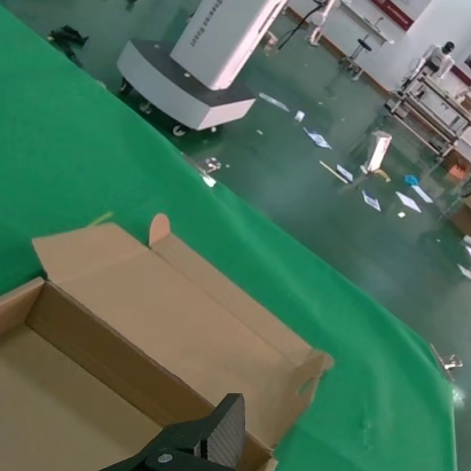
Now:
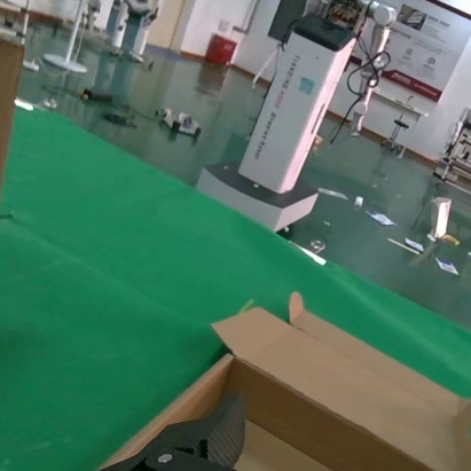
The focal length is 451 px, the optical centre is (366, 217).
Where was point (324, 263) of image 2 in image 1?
[214, 184]
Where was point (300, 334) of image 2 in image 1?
[156, 259]
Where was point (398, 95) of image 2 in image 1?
[368, 13]
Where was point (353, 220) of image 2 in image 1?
[288, 135]
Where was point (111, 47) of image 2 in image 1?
out of view
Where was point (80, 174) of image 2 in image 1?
out of view
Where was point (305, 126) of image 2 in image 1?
[252, 23]
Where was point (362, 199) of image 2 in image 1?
[304, 115]
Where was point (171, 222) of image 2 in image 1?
[35, 105]
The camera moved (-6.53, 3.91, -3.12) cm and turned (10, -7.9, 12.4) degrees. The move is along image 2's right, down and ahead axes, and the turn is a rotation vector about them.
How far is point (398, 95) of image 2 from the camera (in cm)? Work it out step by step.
In image 1: (368, 13)
Lens distortion: small
With the camera's turn undone = (368, 13) rotated by (-10, 7.9, -12.4) degrees = (395, 98)
Parallax in x = 395 - 398 = -3 px, too small to triangulate
Depth by eye: about 719.1 cm
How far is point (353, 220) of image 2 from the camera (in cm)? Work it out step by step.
In image 1: (288, 135)
Lens distortion: small
With the camera's turn undone = (288, 135) rotated by (-10, 7.9, -12.4) degrees = (344, 226)
Parallax in x = 344 - 353 = -9 px, too small to triangulate
Depth by eye: about 352.3 cm
